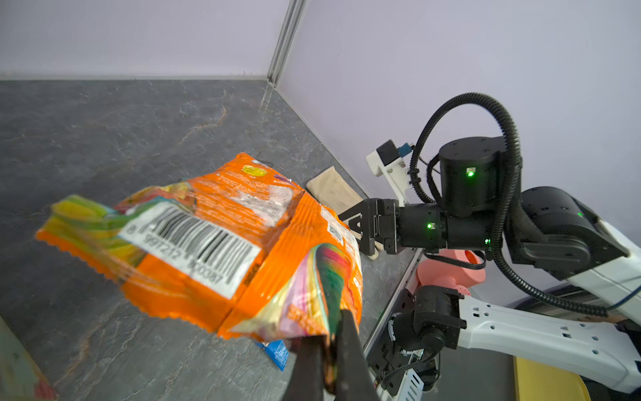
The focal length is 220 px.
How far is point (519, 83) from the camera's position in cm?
46.6

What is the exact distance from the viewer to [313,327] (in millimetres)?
70

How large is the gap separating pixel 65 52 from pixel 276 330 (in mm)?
655

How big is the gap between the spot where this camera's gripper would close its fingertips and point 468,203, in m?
0.220

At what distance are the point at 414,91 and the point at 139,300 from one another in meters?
0.656

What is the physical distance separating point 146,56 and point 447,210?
26.81 inches

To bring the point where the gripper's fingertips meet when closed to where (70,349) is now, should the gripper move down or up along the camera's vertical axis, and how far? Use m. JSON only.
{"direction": "down", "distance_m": 0.107}

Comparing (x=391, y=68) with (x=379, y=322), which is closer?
(x=379, y=322)

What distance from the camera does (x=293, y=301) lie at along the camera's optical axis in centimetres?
7.1

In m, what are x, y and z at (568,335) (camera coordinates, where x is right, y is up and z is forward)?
(0.335, -0.178, 0.310)

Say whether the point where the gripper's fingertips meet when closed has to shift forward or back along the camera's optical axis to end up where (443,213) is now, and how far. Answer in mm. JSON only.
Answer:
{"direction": "forward", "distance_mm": 184}

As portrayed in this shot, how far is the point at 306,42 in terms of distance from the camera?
714 millimetres

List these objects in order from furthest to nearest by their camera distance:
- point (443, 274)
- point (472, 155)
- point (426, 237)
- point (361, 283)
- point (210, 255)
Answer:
point (443, 274)
point (426, 237)
point (472, 155)
point (361, 283)
point (210, 255)

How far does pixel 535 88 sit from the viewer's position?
455 millimetres

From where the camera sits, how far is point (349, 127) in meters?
0.727

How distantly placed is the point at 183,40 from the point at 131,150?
0.310 m

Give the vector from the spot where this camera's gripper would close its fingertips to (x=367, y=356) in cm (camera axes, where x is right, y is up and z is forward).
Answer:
(7.8, -22.0, 31.6)

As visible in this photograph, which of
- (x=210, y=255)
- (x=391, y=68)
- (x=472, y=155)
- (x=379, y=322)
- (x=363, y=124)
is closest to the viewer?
(x=210, y=255)

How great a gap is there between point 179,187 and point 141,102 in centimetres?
53.3

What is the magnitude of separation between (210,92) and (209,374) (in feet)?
1.913

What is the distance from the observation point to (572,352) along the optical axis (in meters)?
0.301

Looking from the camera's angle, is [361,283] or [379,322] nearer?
[361,283]

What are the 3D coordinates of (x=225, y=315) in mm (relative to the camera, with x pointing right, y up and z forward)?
(-29, -33, 66)

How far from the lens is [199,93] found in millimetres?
573

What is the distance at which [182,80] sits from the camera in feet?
1.867

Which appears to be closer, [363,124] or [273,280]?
[273,280]

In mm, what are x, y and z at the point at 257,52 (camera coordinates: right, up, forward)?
(-212, 428, 711)
